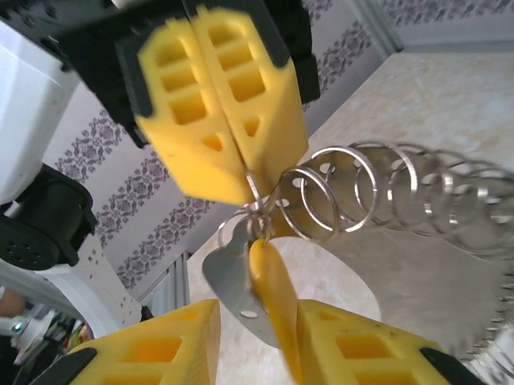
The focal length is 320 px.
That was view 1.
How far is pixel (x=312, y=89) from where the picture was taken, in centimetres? 16.1 centimetres
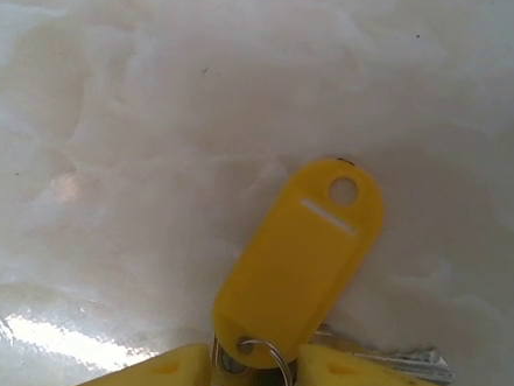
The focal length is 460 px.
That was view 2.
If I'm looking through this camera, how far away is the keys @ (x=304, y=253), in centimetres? 9.6 centimetres
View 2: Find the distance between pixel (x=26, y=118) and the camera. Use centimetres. 10.6 centimetres
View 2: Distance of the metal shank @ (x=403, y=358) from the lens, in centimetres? 10.1 centimetres
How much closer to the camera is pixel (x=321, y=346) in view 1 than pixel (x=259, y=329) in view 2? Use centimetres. 3.3 centimetres
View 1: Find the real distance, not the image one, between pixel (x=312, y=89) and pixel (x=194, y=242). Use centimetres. 73.8 centimetres
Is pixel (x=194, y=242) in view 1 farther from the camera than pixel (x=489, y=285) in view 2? yes
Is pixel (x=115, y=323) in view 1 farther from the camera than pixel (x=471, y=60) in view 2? yes
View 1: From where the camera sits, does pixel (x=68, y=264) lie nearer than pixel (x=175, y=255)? yes
